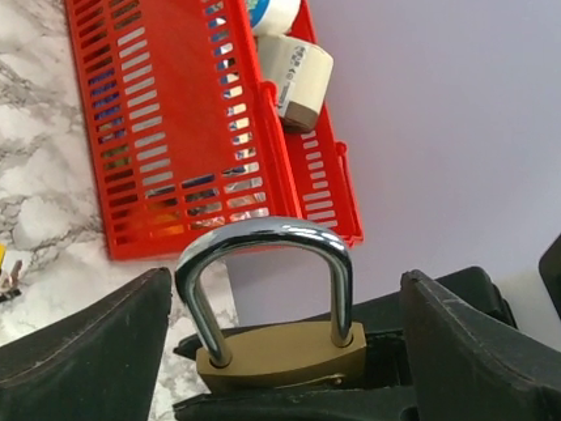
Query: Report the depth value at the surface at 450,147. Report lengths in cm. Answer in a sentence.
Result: The range from the camera to the surface at 450,147 is 78.9 centimetres.
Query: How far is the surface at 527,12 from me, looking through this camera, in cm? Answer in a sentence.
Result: The surface at 527,12 lies at roughly 75.5 centimetres from the camera.
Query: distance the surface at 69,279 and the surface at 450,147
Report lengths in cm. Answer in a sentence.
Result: The distance of the surface at 69,279 from the surface at 450,147 is about 57.2 centimetres.
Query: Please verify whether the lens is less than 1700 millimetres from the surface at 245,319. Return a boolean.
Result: true
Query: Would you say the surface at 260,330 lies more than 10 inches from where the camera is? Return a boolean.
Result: false
